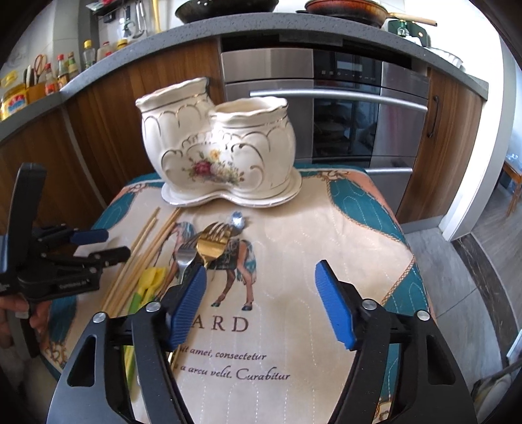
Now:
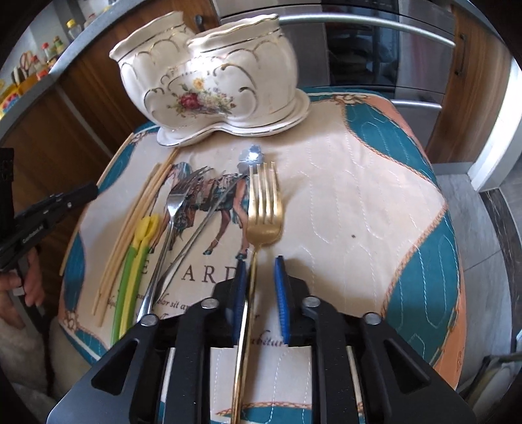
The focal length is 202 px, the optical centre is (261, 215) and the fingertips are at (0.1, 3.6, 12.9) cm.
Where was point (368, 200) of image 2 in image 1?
[349, 262]
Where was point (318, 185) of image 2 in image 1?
[309, 251]
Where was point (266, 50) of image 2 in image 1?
[276, 135]
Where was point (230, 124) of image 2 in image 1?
[234, 194]
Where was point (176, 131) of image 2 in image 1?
[183, 192]
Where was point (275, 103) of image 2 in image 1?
[275, 180]
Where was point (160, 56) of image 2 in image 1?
[184, 120]
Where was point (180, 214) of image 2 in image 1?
[187, 269]
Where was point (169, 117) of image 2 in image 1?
[181, 179]
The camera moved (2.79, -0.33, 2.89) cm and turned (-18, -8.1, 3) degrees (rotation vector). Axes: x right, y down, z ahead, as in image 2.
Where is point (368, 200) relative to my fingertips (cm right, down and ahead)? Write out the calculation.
Same point in image 1: (349, 262)
Lens distortion: too large to triangulate
Estimated depth ~ 13.5 cm
Right of the camera ~ 8.0 cm
Down from the camera ~ -1.1 cm
Offset = (right, down, depth) - fingertips = (8.0, -1.1, 13.5) - (0.1, 3.6, 12.9) = (7.9, -4.7, 0.6) cm
Between the fingers? no
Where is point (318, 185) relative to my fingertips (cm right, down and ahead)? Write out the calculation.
Same point in image 1: (309, 251)
Lens distortion: small
Corrected for the turn = (309, 251) rotated by (18, 8.1, -3) degrees = (341, 184)
Shift in x = 341 - 318 = 23 px
Pixels from centre = 341 - 261 = 80 px
Depth = (focal length * move right - pixels from centre * move ahead) / shift = (202 * 2.79 - 80 * 2.89) / 23 = (563.58 - 231.2) / 23 = 332.38 / 23 = 14.5 cm
Right of the camera ~ 4.3 cm
Down from the camera ~ -2.3 cm
Offset = (right, down, depth) - fingertips = (4.3, -2.3, 14.5) - (0.1, 3.6, 12.9) = (4.2, -5.9, 1.6) cm
Between the fingers? no
